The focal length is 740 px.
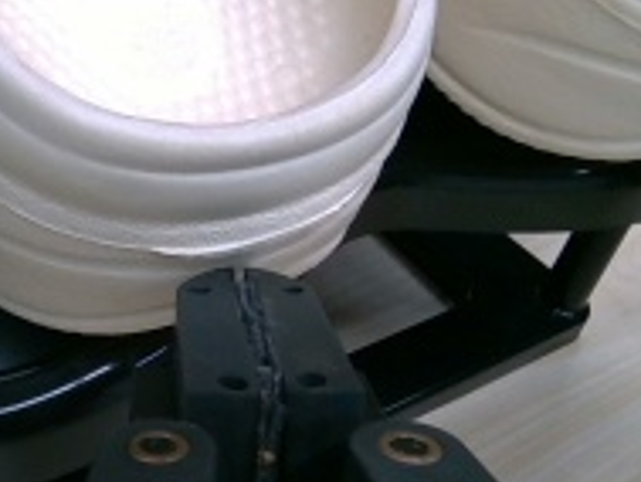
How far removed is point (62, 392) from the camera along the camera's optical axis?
128 mm

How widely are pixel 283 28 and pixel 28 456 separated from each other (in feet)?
0.311

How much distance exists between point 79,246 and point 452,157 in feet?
0.386

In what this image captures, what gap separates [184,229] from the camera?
10.0cm

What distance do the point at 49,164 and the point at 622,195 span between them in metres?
0.167

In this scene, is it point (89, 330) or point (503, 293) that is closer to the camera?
point (89, 330)

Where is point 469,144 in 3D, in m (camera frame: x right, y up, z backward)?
(0.036, 0.024, -0.197)

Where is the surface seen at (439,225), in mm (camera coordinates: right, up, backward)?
(29, 3, -197)

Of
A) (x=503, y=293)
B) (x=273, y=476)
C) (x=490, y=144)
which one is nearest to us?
(x=273, y=476)

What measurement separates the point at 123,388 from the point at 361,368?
150mm

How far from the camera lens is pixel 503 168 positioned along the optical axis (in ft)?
0.649

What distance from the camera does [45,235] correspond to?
0.093 meters

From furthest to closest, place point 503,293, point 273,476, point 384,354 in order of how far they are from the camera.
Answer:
point 503,293, point 384,354, point 273,476

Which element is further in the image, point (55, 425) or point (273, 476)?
point (55, 425)

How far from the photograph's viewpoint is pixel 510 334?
29.7 cm

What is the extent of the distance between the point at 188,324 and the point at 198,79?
0.200 feet

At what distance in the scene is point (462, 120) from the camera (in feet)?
0.659

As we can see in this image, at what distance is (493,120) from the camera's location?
17.6 centimetres

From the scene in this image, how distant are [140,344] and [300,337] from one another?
5.0 centimetres

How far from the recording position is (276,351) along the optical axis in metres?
0.086

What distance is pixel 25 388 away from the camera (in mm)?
127

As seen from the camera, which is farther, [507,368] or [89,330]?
[507,368]

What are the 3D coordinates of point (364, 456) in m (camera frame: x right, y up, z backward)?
(0.004, -0.021, -0.072)
